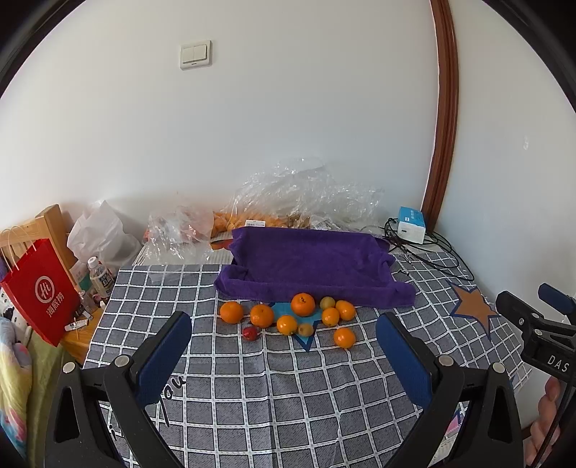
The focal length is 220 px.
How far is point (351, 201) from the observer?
60.3cm

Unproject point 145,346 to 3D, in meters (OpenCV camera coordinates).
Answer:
(-0.056, 0.039, 0.071)

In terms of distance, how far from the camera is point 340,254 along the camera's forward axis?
519mm

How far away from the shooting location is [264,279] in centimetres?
43.7

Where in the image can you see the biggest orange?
(303, 304)

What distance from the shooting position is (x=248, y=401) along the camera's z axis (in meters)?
0.241

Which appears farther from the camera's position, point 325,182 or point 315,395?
point 325,182

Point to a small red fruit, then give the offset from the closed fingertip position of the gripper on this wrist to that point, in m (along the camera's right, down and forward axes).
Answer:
(250, 333), offset (-0.052, 0.095, 0.192)

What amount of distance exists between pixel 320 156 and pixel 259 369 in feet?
1.849

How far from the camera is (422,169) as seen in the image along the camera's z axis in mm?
640

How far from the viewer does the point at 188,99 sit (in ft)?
1.537

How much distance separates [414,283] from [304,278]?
0.249m

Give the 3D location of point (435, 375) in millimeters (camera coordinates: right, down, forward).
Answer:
(54, 45, 56)

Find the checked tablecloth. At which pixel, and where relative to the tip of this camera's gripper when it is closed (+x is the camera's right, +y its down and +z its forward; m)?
(288, 396), offset (0.005, 0.161, 0.120)

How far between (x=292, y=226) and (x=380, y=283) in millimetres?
273

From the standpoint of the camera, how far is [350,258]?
50.4cm

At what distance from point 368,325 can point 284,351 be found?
0.506 feet

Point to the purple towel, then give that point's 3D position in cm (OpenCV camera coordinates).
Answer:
[309, 263], at (5.6, 3.0, 48.9)

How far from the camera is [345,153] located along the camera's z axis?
601mm

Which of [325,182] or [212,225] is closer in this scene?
[212,225]

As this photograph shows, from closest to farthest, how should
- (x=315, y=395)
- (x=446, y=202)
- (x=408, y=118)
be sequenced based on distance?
1. (x=315, y=395)
2. (x=408, y=118)
3. (x=446, y=202)
